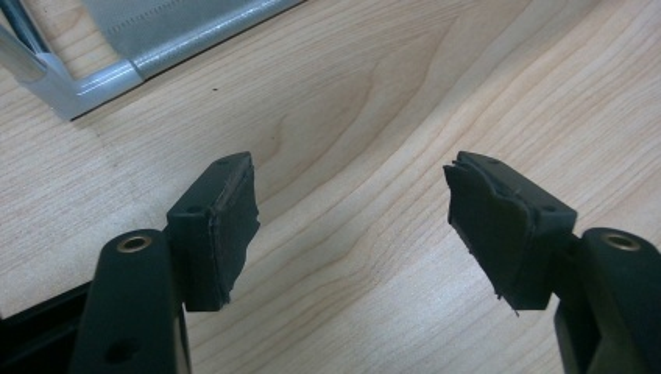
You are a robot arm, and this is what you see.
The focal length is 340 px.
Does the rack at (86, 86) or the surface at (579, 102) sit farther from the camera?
the surface at (579, 102)
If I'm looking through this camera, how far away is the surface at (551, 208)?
7.3cm
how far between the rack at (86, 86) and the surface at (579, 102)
23.3cm
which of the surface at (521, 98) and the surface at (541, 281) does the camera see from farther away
the surface at (521, 98)
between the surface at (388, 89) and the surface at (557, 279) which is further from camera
the surface at (388, 89)
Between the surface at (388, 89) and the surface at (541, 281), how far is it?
11.3cm
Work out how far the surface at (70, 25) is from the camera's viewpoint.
15.2cm
